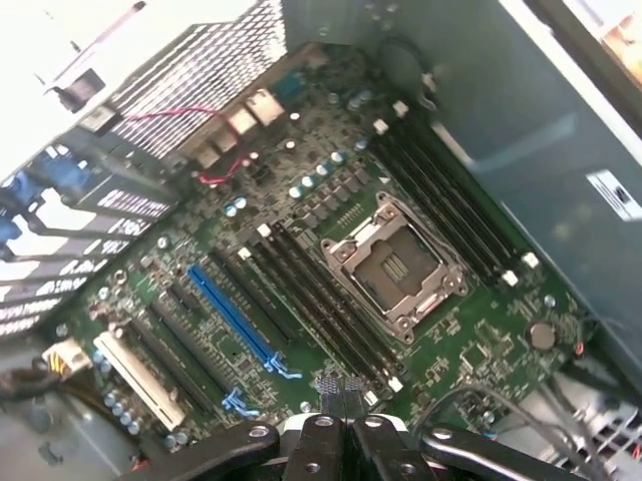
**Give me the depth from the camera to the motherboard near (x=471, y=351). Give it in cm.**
Approximately 30.3 cm

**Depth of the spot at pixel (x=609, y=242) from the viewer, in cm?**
Approximately 22.7 cm

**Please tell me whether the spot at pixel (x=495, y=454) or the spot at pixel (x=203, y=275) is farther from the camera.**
The spot at pixel (x=203, y=275)

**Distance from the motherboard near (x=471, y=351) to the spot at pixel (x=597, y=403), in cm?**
Approximately 12.5 cm

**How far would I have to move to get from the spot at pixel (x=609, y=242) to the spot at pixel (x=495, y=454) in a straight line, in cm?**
Approximately 19.9 cm

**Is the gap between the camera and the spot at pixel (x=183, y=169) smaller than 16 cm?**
Nope

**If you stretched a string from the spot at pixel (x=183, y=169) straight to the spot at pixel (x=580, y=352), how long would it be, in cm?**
Approximately 31.8 cm

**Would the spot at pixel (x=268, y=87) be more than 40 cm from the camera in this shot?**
Nope

